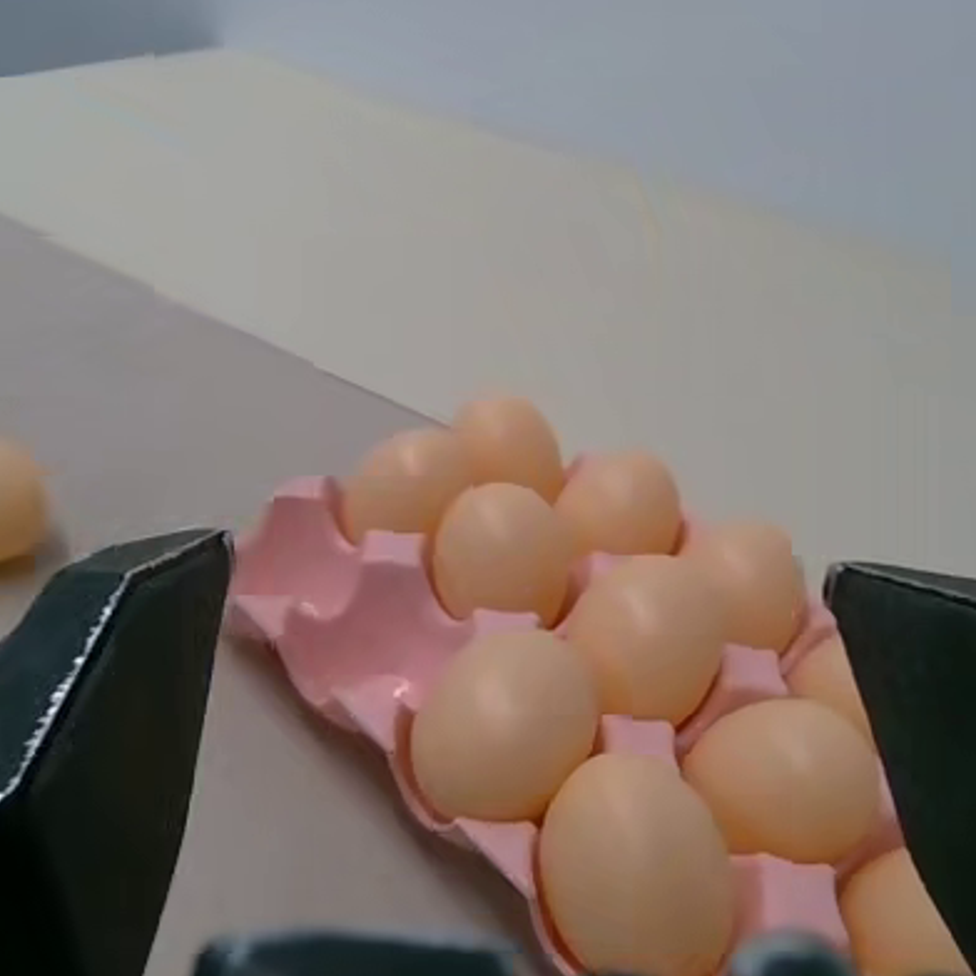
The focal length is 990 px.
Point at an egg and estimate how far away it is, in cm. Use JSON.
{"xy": [636, 875], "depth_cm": 19.6}
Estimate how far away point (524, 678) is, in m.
0.223
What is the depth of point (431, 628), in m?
0.269
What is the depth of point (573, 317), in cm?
50.7
